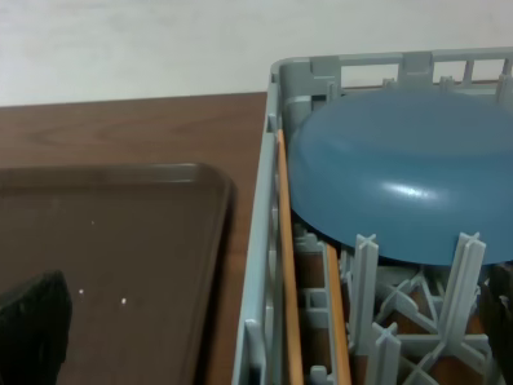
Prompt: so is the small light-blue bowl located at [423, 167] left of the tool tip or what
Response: no

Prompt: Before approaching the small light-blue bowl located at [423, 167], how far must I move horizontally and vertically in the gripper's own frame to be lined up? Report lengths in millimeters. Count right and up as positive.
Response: 88, -38

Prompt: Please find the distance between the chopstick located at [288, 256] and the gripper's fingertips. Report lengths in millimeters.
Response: 158

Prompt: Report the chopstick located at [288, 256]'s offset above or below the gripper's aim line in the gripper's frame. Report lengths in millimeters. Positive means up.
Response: -90

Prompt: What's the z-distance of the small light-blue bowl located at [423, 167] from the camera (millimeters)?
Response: 241

